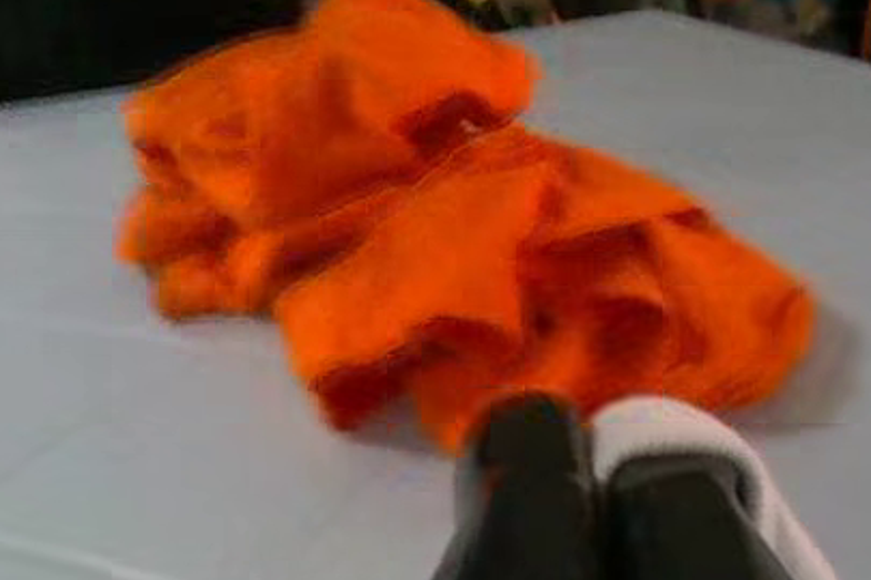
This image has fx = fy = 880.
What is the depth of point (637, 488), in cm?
7.6
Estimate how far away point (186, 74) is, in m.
0.372
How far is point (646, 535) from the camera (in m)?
0.069
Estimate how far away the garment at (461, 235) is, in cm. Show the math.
True span: about 12.6 cm
Edge pixels: (333, 423), (531, 133)
Span in the image = sqrt((531 - 333)^2 + (423 - 133)^2) = 351 px
Distance from the camera = focal length * true span / span in the image = 880 * 12.6 / 351 = 31.6 cm
